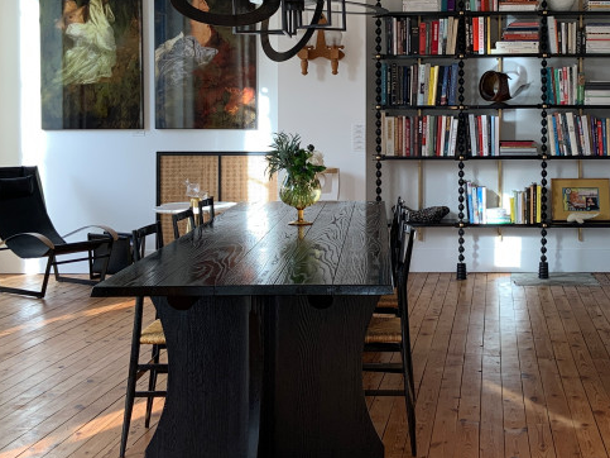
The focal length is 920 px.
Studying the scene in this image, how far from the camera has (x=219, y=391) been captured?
3.27m

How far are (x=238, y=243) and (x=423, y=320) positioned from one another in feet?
7.27

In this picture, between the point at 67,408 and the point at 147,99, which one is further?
the point at 147,99

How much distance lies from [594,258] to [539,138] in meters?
1.06

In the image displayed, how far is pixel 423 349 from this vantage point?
5012mm

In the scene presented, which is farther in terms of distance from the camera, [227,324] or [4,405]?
[4,405]

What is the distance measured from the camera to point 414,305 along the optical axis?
20.3ft

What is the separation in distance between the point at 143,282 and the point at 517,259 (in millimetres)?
4933

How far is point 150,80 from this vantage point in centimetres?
746

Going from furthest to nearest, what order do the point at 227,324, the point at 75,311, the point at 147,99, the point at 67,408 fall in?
the point at 147,99 > the point at 75,311 > the point at 67,408 > the point at 227,324

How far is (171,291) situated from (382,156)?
14.6ft

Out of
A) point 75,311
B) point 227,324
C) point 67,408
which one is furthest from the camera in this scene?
point 75,311

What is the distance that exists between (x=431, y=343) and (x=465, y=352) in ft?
0.87

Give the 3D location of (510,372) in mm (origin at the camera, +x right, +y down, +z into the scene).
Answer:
(1022, 710, 4532)

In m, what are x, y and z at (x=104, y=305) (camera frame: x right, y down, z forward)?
(-1.36, 0.51, 6.55)

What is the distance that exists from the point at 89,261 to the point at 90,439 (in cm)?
385

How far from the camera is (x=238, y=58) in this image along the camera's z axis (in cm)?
735

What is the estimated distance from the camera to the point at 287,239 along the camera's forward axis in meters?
3.92

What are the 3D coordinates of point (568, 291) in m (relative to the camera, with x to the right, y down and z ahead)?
(1.91, 0.46, 6.53)

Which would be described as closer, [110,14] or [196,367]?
[196,367]

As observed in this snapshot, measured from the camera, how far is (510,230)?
7292 mm

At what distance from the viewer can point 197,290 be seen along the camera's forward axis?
2861 millimetres

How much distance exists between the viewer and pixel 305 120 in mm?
7149
